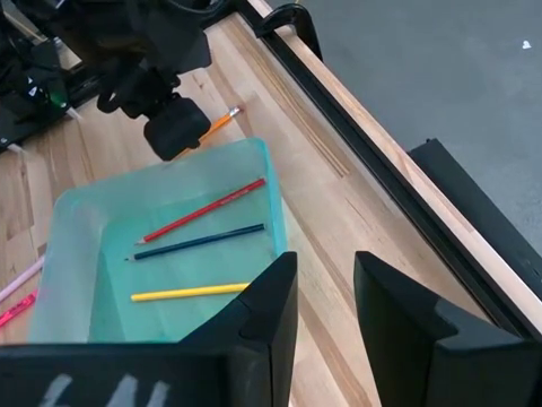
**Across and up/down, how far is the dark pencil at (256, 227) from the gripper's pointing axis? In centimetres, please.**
Left by 5.4 cm / down by 11.4 cm

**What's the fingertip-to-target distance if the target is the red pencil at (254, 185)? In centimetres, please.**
Approximately 33.8 cm

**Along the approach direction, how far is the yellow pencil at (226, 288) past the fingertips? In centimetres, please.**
Approximately 23.7 cm

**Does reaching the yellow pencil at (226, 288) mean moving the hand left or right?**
Left

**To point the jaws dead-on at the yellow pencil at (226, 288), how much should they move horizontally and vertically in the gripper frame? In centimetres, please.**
Left by 8.4 cm / down by 16.4 cm

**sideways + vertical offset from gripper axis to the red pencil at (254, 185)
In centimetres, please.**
Left by 6.0 cm / down by 7.8 cm

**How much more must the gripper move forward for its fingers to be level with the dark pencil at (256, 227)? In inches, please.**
Approximately 11.1 in

